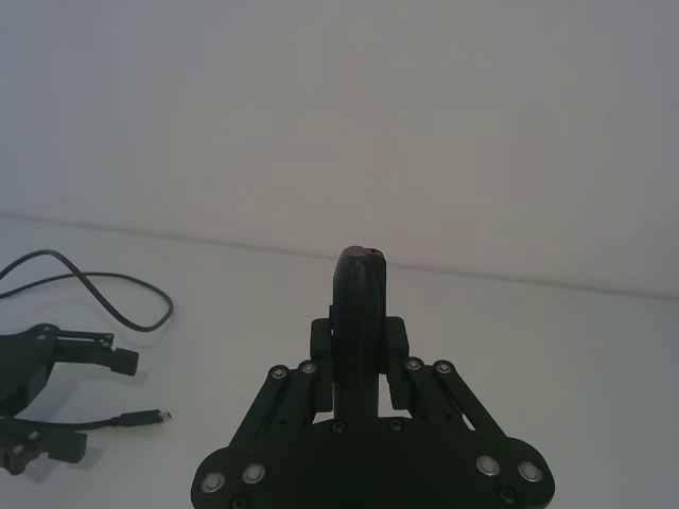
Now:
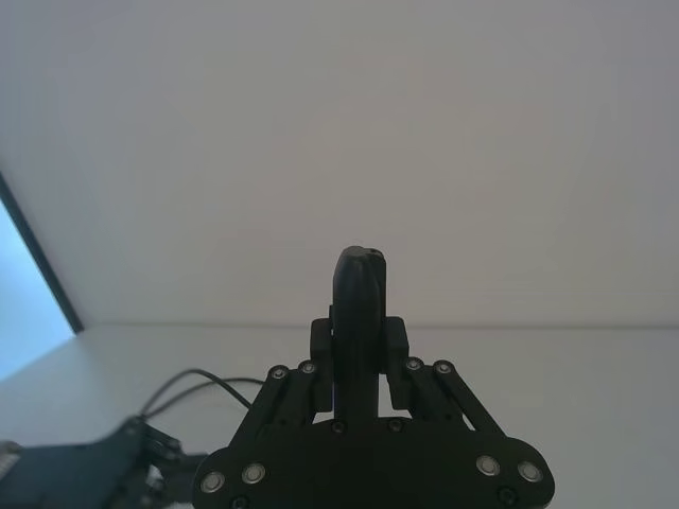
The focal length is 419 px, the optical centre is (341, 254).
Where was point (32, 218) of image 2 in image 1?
out of view
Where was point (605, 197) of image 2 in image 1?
[506, 153]
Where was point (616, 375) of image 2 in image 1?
[482, 313]
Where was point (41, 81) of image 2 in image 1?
out of view
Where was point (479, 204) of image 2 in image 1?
[395, 137]
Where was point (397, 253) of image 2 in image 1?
[308, 175]
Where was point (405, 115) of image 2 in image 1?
[343, 27]
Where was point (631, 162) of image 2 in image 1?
[534, 124]
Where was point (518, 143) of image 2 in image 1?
[443, 82]
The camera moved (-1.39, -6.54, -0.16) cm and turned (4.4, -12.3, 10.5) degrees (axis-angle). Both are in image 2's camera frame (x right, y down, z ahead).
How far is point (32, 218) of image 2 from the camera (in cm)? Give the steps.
In image 1: out of view, so can't triangulate
Depth by eye ≈ 83.8 cm
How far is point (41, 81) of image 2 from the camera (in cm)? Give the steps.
In image 1: out of view, so can't triangulate
Depth by eye ≈ 66.8 cm
